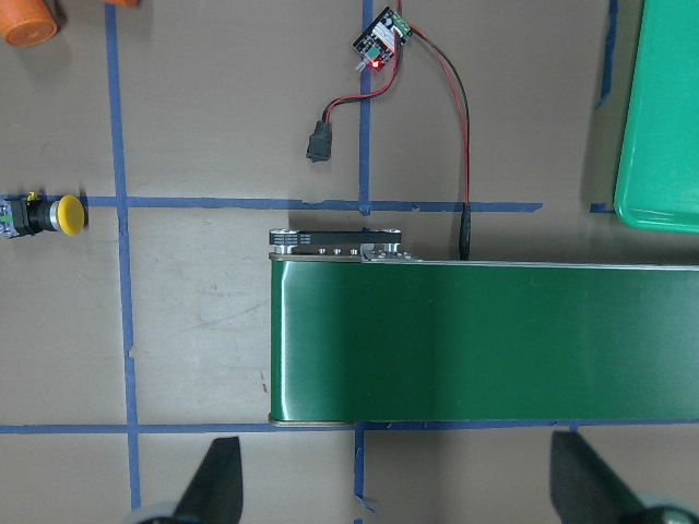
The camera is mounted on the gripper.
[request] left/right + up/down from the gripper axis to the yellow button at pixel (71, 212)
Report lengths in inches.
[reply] To center the yellow button at pixel (71, 212) on the tool axis, the gripper moves 10.9 in to the left and 2.8 in up.
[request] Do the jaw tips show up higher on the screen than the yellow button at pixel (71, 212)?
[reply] No.
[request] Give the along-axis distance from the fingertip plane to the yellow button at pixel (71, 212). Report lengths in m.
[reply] Around 0.320 m to go.
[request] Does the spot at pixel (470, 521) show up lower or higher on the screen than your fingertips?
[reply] The spot at pixel (470, 521) is lower in the 2D image.
